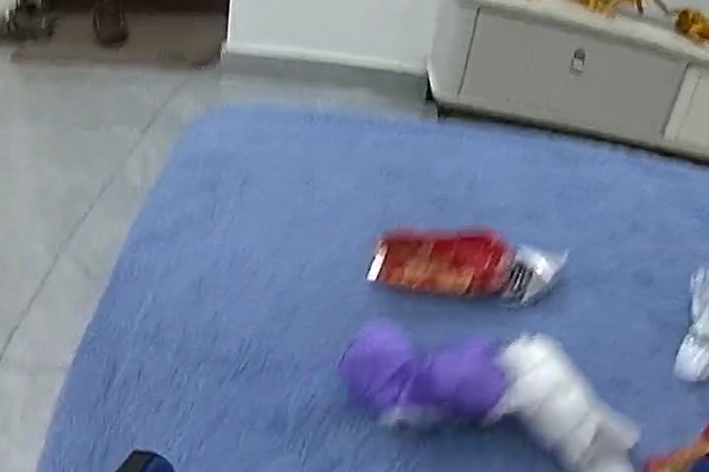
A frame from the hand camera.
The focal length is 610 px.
The physical width of the torn red snack bag located at (x=460, y=264) comes out to 35 millimeters.
The torn red snack bag located at (x=460, y=264) is at a depth of 306 millimeters.
Along its longest axis, the torn red snack bag located at (x=460, y=264) measures 101 millimeters.
